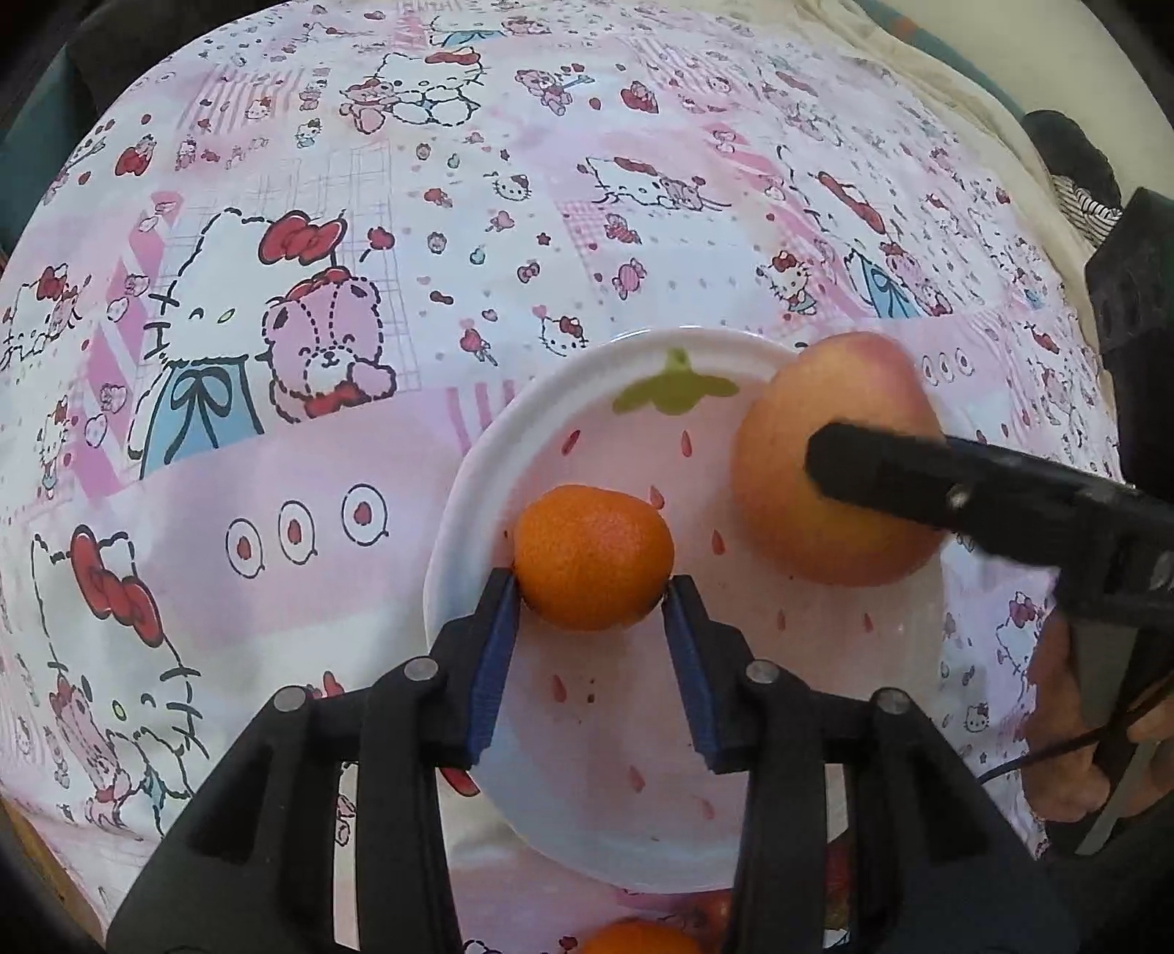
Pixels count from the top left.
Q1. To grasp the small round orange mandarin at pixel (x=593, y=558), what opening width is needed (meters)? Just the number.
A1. 0.042

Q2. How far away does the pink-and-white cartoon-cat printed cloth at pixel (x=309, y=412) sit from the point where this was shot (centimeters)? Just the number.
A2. 11.8

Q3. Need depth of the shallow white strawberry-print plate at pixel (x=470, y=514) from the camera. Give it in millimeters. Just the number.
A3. 121

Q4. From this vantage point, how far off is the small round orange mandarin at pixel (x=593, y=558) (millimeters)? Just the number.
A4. 107

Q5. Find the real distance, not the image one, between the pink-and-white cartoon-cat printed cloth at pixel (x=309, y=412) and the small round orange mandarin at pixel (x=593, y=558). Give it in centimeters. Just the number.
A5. 9.5

